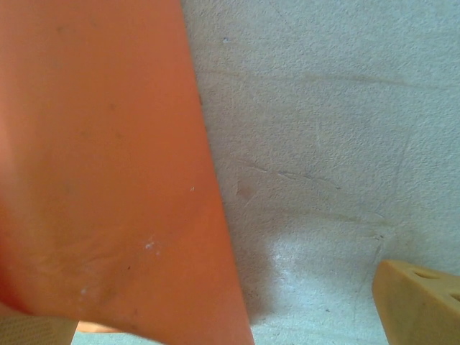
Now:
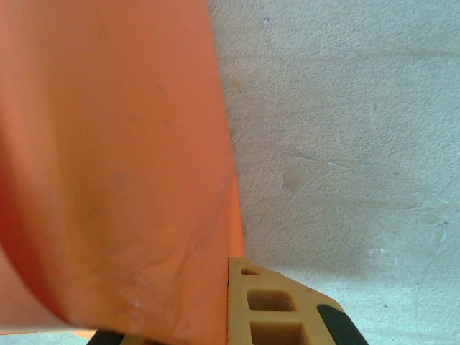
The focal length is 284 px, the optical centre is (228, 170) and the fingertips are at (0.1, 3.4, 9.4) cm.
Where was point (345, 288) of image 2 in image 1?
[291, 291]
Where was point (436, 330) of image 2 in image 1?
[371, 336]
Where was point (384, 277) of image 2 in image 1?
[326, 283]
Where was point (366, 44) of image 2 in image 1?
[313, 67]
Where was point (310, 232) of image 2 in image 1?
[261, 237]
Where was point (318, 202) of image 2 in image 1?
[268, 209]
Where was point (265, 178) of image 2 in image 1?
[221, 184]
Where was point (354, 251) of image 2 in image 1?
[300, 258]
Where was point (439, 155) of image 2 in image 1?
[377, 174]
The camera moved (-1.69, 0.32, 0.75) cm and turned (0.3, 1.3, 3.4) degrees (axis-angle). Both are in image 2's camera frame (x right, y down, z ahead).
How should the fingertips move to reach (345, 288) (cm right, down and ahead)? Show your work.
Match in image 1: (291, 291)
Lens distortion: small
Without the rotation = (291, 291) rotated by (-0.3, -1.3, -3.4) degrees = (291, 288)
Shift in x = 291 - 345 = -54 px
Pixels from centre = 291 - 228 = 63 px
Depth = (focal length × move right - pixels from centre × move ahead) / shift = (284 × (-1.69) - 63 × 0.75) / (-54) = (-479.96 - 47.25) / (-54) = -527.21 / (-54) = 9.8 cm
Right of the camera = (x - centre x) × depth / focal length = (345 - 228) × 9.8 / 284 = 4.0 cm
Down from the camera = (y - centre y) × depth / focal length = (288 - 170) × 9.8 / 284 = 4.1 cm
From the fingertips = (right, down, depth) - fingertips = (4.0, 4.1, 9.8) - (0.1, 3.4, 9.4) = (3.9, 0.7, 0.4) cm
Between the fingers? maybe
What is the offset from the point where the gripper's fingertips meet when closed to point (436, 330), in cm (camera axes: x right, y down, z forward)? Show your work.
Match in image 1: (371, 336)
Lens distortion: small
Without the rotation = (371, 336) rotated by (-0.3, -1.3, -3.4) degrees = (373, 328)
Shift in x = 373 - 436 = -63 px
Pixels from centre = 373 - 228 = 145 px
Depth = (focal length × move right - pixels from centre × move ahead) / shift = (284 × (-1.69) - 145 × 0.75) / (-63) = (-479.96 - 108.75) / (-63) = -588.71 / (-63) = 9.3 cm
Right of the camera = (x - centre x) × depth / focal length = (436 - 228) × 9.3 / 284 = 6.8 cm
Down from the camera = (y - centre y) × depth / focal length = (330 - 170) × 9.3 / 284 = 5.2 cm
From the fingertips = (right, down, depth) - fingertips = (6.8, 5.2, 9.3) - (0.1, 3.4, 9.4) = (6.7, 1.8, -0.1) cm
Between the fingers? no
